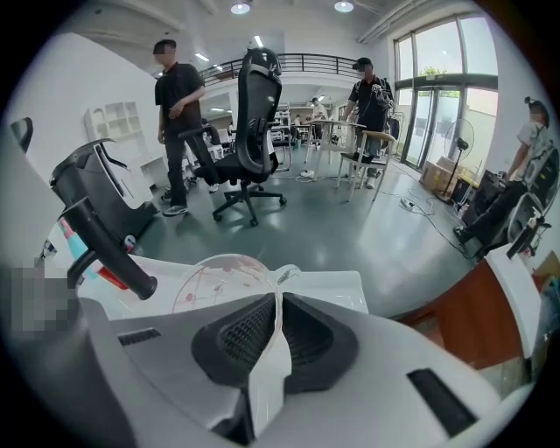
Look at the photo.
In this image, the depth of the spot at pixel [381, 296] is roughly 0.601 m.
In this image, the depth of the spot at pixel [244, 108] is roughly 0.534 m.
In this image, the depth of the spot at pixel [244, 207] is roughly 1.283 m.
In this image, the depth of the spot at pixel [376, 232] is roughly 0.972 m.
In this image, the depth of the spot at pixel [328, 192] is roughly 1.482 m.
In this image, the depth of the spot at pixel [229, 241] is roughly 0.951 m.
